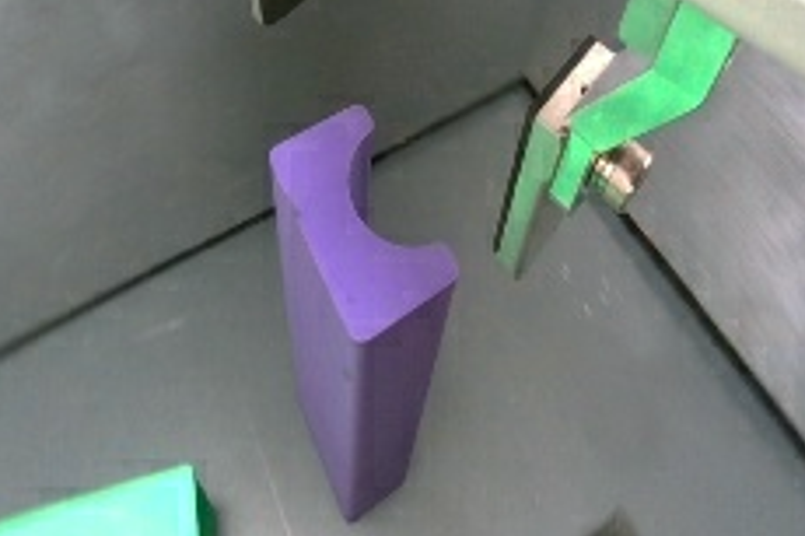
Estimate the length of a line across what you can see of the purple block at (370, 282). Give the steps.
True size ≈ 14.7 cm
Opposite edges: (349, 111), (396, 486)
Size in the image = √((396 − 349)² + (486 − 111)²) = 378 px
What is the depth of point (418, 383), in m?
0.19
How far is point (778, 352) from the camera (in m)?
0.29
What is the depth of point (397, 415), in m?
0.20
